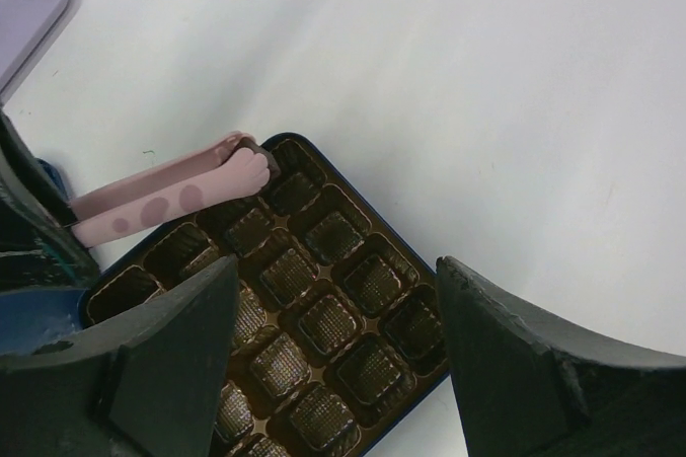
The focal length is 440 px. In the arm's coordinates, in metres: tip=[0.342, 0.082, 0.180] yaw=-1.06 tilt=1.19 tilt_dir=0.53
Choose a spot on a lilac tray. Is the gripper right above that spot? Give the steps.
Lilac tray: pixel (24, 11)
Spot straight below the gripper: (347, 302)
Gap right in the image ≈ -0.299 m
Gap up in the image ≈ 0.267 m
Image right, in the arm's axes = (cos(yaw), sin(yaw)) = (cos(-1.06), sin(-1.06)) = (0.489, -0.872)
Image up, in the arm's axes = (-sin(yaw), cos(yaw)) = (0.872, 0.489)
Move = gap right × image right + gap up × image up = -0.299 × (0.489, -0.872) + 0.267 × (0.872, 0.489) = (0.087, 0.391) m
Target = tip + move = (0.342, 0.082) + (0.087, 0.391) = (0.429, 0.473) m
Length of the move = √(0.087² + 0.391²) = 0.401 m
Lined up (within 0.02 m)? 0.401 ≥ 0.02, so no
